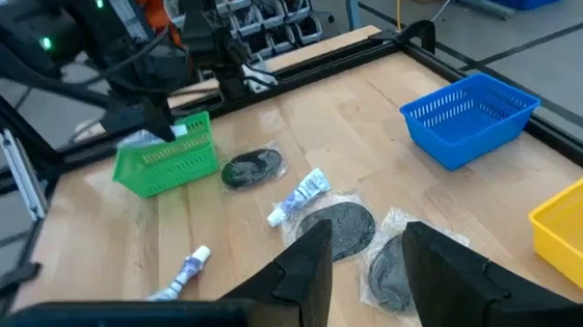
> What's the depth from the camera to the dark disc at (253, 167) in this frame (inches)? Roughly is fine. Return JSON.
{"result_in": 21}
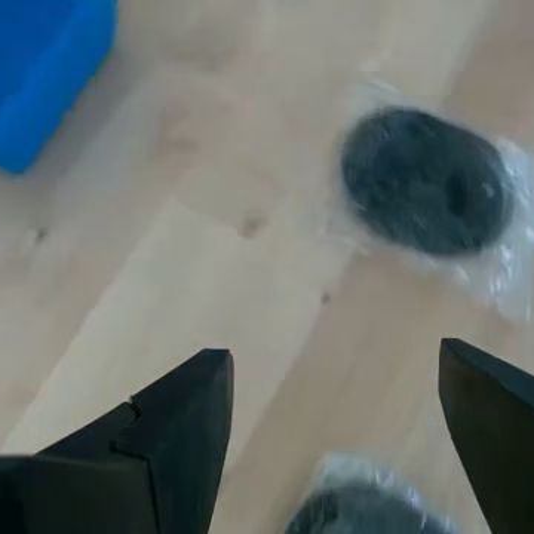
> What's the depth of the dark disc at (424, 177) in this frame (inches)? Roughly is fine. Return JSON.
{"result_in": 10}
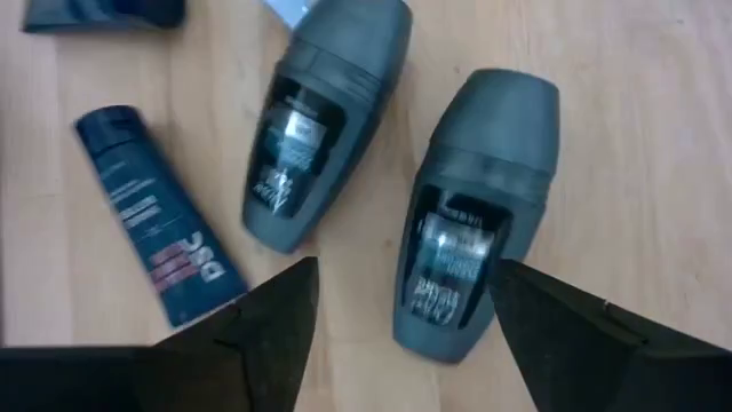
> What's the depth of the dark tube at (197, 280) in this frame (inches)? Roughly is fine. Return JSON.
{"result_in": 7}
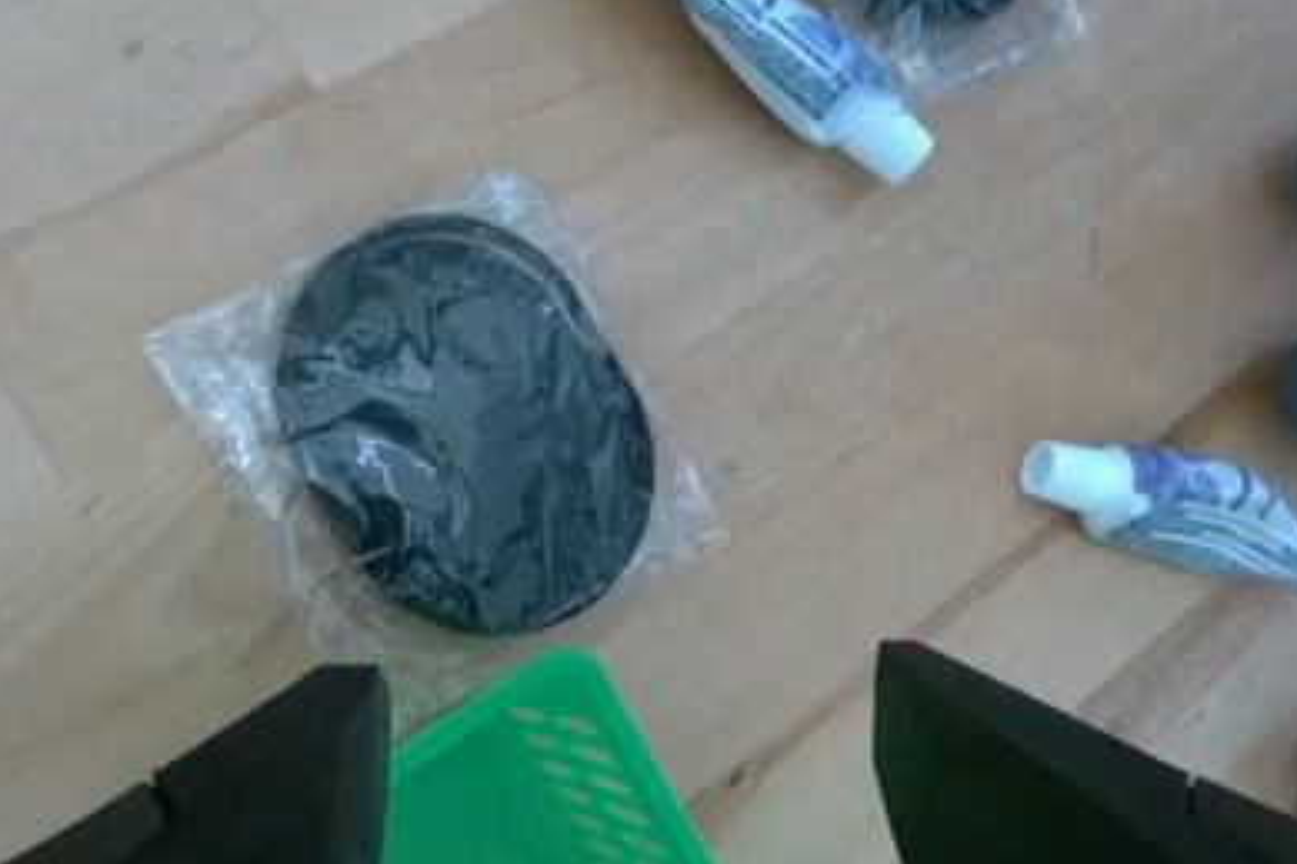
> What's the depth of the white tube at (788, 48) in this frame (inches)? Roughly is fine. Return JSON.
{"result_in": 10}
